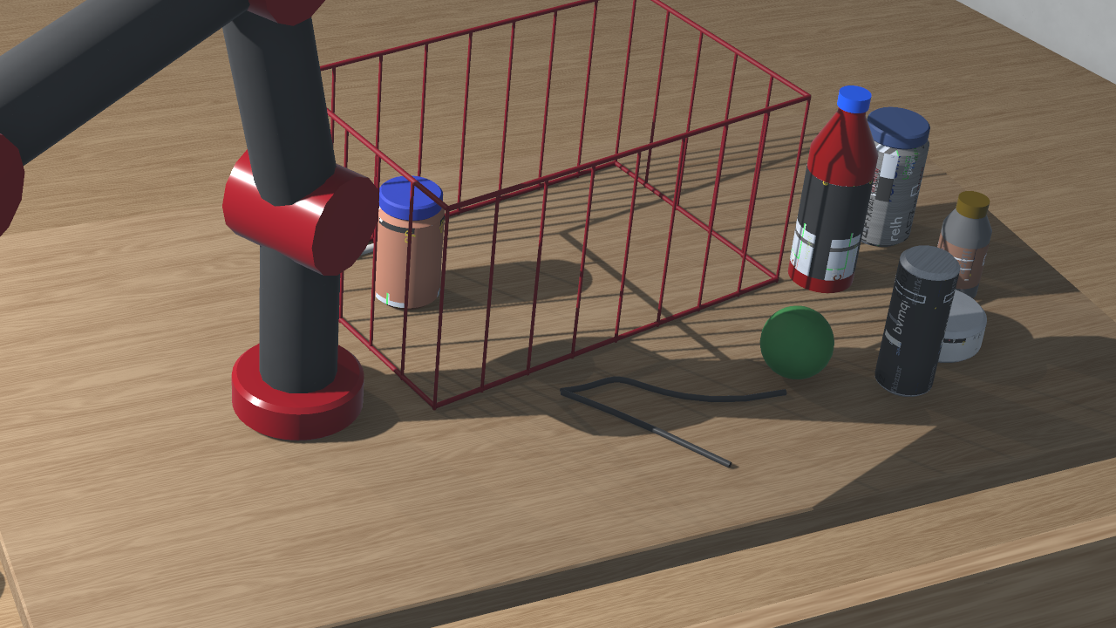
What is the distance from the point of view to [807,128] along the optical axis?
2.222 meters

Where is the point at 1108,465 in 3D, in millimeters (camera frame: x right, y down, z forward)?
(886, 243, 3238)

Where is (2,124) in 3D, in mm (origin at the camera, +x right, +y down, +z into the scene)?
(-349, -119, 1263)

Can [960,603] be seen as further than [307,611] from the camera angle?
No

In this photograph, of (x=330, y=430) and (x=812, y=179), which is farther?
(x=812, y=179)

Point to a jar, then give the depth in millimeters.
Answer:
[895, 174], 1975 millimeters

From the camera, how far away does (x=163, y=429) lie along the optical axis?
5.532ft

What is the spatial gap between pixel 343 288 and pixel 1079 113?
107.39 inches

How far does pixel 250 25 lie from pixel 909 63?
122.20 inches

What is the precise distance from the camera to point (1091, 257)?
3.766m

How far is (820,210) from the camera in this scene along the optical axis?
74.89 inches

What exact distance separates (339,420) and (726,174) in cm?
61.1

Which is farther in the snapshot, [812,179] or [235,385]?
[812,179]

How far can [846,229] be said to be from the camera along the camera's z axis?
6.267 feet

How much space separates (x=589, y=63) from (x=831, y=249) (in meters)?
0.312

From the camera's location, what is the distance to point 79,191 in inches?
143.56

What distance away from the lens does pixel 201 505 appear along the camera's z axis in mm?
1611

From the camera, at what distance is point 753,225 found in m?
2.042
